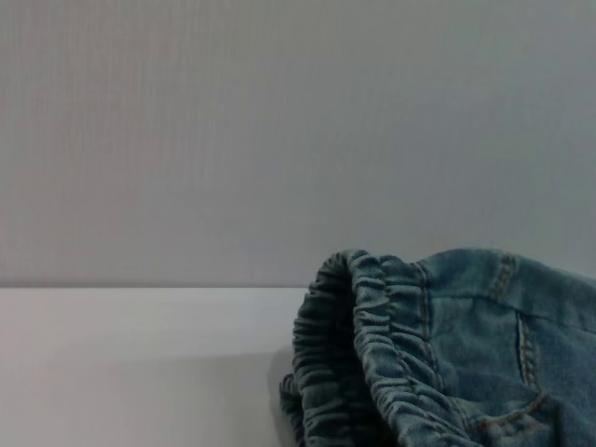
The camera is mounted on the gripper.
Can you tell how far point [562, 59] is from the camera? Measure in centimeters. Number only.
31.1

How much distance separates the camera from point [30, 375]? Measure in centimeters. Number only.
27.1

What distance is point [57, 426] from the camera at? Measure in centimeters. Number only.
24.9

How long would a straight line from point [69, 137] to point [58, 48] be? Measure in centimeters. Number only.
4.3

the depth at point [58, 48]? Measure in centimeters. Number only.
25.6

Taking 10 cm as the threshold, is point [69, 137] beyond it from the camera?
yes

